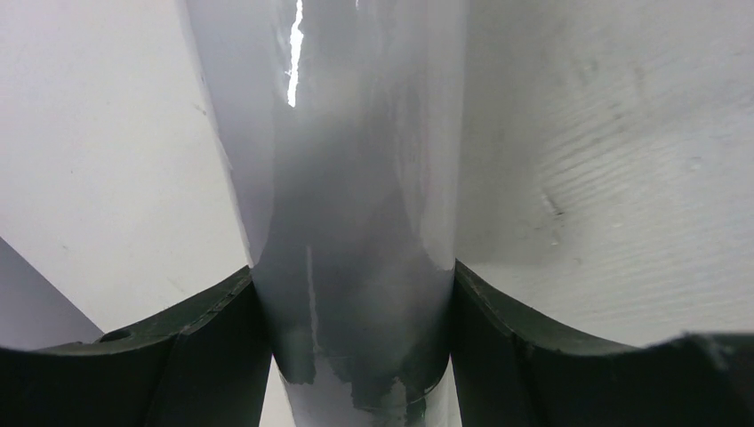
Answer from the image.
<question>The tube @ (333,73) is how far from the camera?</question>
<answer>6.8 cm</answer>
<question>teleop check: sideways distance from claw to the tube @ (333,73)?</question>
<answer>Left: 0.2 cm</answer>
